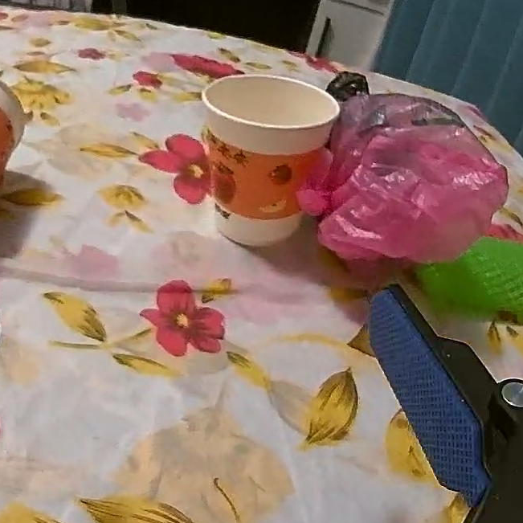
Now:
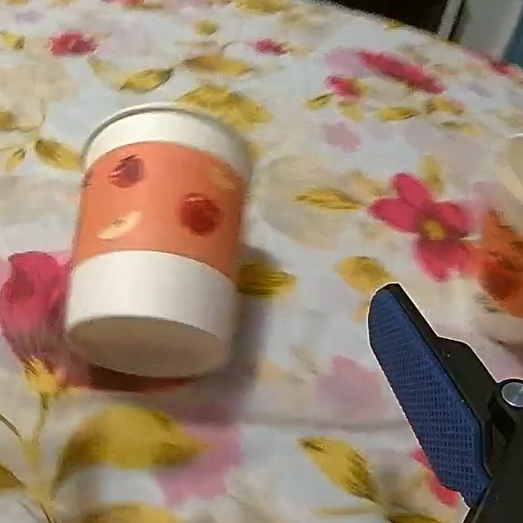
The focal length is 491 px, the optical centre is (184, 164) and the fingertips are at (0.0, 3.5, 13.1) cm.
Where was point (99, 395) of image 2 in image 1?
out of view
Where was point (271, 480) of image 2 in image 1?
[17, 317]
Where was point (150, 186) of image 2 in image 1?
out of view
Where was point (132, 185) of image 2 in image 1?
out of view
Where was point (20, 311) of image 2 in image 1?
out of view
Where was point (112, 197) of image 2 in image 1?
out of view
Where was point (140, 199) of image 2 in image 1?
out of view
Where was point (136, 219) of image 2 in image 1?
out of view
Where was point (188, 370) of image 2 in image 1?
out of view
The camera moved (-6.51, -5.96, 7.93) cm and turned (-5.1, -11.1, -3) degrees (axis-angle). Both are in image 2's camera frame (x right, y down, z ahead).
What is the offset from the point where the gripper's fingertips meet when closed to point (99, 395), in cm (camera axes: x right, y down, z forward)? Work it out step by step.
In image 1: out of view, so can't triangulate
Depth by eye ≈ 15.5 cm
Right of the camera ≈ -3.0 cm
Down from the camera ≈ 8.0 cm
From the fingertips = (right, down, depth) - fingertips = (-3.0, 8.0, 15.5) - (0.0, 3.5, 13.1) = (-3.0, 4.5, 2.4) cm
Between the fingers? no
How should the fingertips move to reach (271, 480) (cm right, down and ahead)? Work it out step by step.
In image 1: (17, 317)
Lens distortion: too large to triangulate
Depth by eye ≈ 13.7 cm
Right of the camera ≈ 2.9 cm
Down from the camera ≈ 10.5 cm
From the fingertips = (right, down, depth) - fingertips = (2.9, 10.5, 13.7) - (0.0, 3.5, 13.1) = (2.9, 7.0, 0.6) cm
Between the fingers? no
